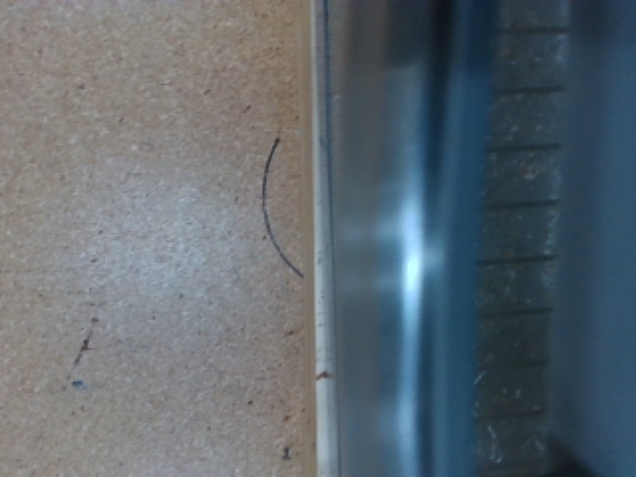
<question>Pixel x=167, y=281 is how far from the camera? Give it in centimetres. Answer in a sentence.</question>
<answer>Looking through the camera, pixel x=167, y=281 is about 32.1 centimetres away.</answer>
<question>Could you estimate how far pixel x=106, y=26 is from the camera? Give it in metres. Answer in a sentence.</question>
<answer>From the lens, pixel x=106, y=26 is about 0.296 metres away.</answer>
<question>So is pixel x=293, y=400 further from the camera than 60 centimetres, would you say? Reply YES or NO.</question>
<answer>NO</answer>
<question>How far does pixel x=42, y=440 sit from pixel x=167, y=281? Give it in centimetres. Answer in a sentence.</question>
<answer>The segment joining pixel x=167, y=281 and pixel x=42, y=440 has a length of 10.8 centimetres.</answer>
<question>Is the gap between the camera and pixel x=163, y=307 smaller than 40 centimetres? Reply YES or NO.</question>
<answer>YES</answer>
